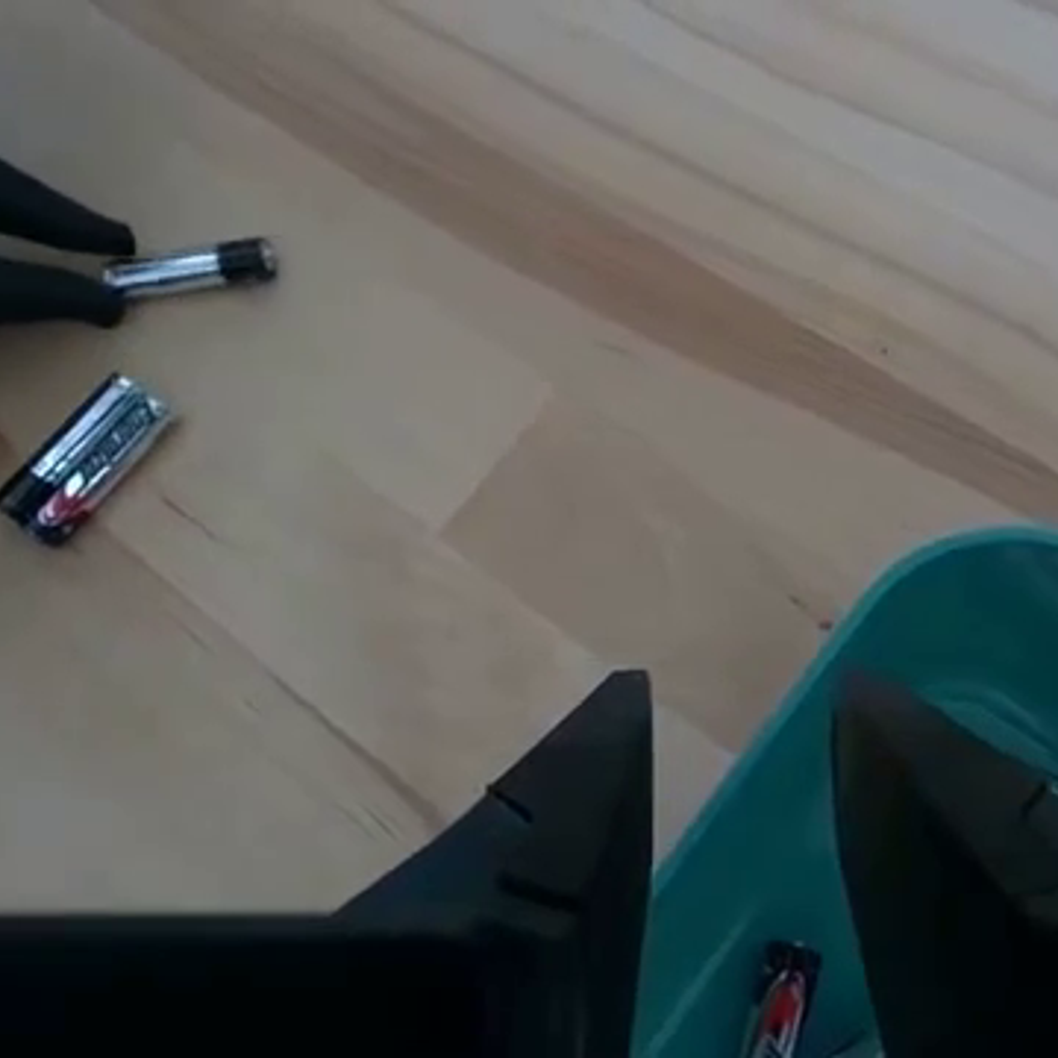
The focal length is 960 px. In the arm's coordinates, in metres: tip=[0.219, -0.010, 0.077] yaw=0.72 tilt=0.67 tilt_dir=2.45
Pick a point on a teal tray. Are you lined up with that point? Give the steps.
Teal tray: pixel (1015, 589)
Where the gripper would land if lowered straight down: (738, 727)
Offset right in the picture ≈ 0.045 m
Offset up in the picture ≈ 0.024 m
Picture right, in the arm's axes = (cos(yaw), sin(yaw)) = (cos(0.72), sin(0.72)) = (0.752, 0.659)
Picture up, in the arm's axes = (-sin(yaw), cos(yaw)) = (-0.659, 0.752)
Move = offset right × picture right + offset up × picture up = 0.045 × (0.752, 0.659) + 0.024 × (-0.659, 0.752) = (0.018, 0.048) m
Goal = tip + move = (0.219, -0.010) + (0.018, 0.048) = (0.237, 0.038) m
Distance to move = √(0.018² + 0.048²) = 0.051 m
Lined up (within 0.02 m)? 0.051 ≥ 0.02, so no
